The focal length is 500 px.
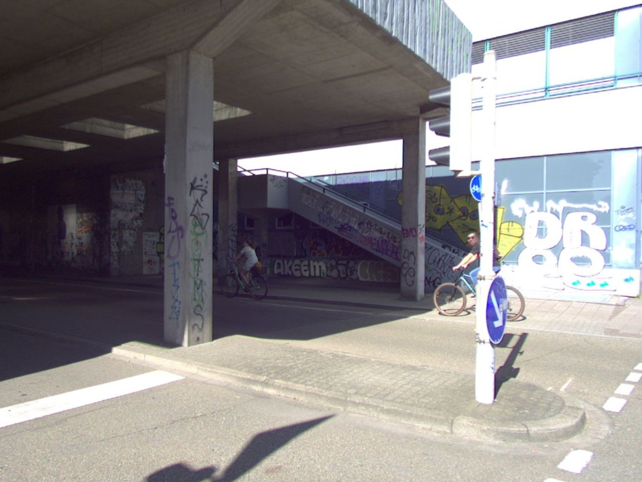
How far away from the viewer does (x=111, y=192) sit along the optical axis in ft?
70.2

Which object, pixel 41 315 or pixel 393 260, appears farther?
pixel 393 260

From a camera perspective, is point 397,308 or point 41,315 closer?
point 41,315

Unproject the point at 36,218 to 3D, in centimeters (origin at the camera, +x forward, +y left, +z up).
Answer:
(2508, 1478, 114)

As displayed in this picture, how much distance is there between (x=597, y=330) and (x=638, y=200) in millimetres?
6131

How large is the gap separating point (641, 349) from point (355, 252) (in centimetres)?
1156

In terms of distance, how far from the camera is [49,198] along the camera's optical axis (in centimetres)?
2443

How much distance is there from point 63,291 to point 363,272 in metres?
10.7

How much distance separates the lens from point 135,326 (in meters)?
8.41

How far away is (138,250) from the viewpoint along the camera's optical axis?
22.5m

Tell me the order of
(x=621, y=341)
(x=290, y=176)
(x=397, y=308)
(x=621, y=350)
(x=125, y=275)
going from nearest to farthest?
1. (x=621, y=350)
2. (x=621, y=341)
3. (x=397, y=308)
4. (x=290, y=176)
5. (x=125, y=275)

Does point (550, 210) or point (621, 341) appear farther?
point (550, 210)

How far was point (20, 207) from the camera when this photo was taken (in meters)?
26.3

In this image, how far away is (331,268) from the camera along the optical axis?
19279mm

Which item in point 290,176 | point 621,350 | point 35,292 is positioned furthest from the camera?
point 290,176

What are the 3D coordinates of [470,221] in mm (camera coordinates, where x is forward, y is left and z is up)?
(16480, -4825, 616)

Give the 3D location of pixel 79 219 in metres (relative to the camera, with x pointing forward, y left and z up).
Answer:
(23.00, 11.47, 0.97)

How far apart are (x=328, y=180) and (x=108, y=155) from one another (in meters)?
8.48

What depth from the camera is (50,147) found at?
17.7 meters

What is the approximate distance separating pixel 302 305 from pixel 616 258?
8.77 meters

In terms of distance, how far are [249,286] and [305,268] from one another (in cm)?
575

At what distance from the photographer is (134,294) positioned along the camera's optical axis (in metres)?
16.0

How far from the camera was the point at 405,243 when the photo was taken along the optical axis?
51.4ft
